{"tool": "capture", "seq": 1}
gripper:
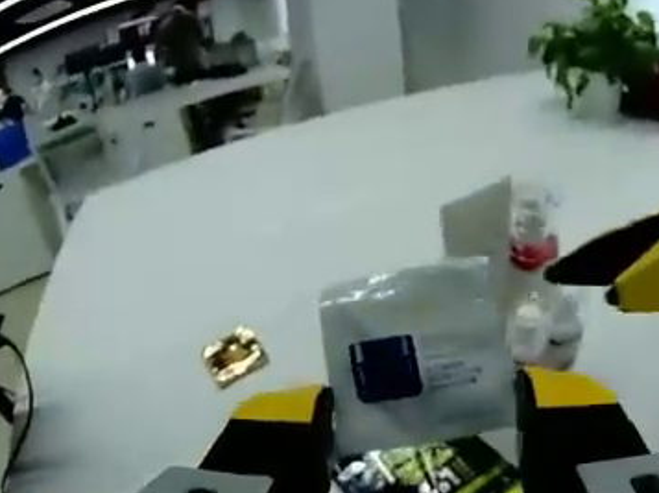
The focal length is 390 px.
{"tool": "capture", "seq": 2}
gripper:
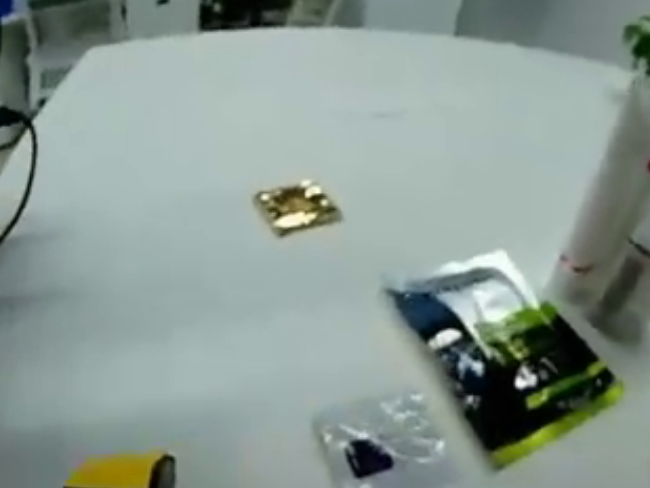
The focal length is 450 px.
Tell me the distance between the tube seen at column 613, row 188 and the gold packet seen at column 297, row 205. Around 267 mm
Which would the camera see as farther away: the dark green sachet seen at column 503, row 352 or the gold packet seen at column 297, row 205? The gold packet
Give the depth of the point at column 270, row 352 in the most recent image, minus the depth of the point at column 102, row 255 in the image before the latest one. -392 mm
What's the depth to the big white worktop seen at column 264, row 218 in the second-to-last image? Around 662 mm
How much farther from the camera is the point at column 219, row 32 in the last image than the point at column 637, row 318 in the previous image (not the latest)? 700 mm
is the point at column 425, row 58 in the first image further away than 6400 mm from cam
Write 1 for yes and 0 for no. 0
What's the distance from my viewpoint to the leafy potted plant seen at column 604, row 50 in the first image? Around 662 mm
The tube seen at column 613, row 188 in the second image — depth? Around 258 mm
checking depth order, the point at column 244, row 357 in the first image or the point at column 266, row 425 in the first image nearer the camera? The point at column 266, row 425 in the first image
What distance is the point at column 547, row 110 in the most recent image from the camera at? Around 721 mm
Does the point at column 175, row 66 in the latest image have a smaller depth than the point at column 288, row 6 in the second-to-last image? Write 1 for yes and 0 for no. 1
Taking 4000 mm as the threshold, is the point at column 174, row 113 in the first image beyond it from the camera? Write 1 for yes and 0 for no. 0
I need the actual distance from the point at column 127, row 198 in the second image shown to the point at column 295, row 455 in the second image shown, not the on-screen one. Around 301 mm
